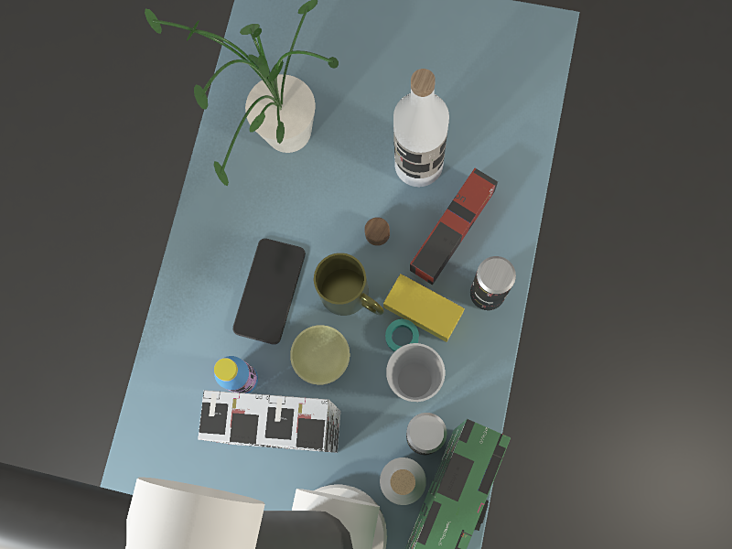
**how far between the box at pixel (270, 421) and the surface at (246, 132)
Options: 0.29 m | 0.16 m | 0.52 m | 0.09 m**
0.52 m

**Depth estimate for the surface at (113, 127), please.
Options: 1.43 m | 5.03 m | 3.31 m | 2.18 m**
2.18 m

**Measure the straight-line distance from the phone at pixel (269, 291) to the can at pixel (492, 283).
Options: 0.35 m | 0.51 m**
0.35 m

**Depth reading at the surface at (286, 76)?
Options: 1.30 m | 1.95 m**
1.30 m

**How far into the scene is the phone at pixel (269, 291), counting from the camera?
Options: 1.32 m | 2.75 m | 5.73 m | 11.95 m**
1.32 m

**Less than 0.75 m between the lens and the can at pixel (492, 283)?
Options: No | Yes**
No

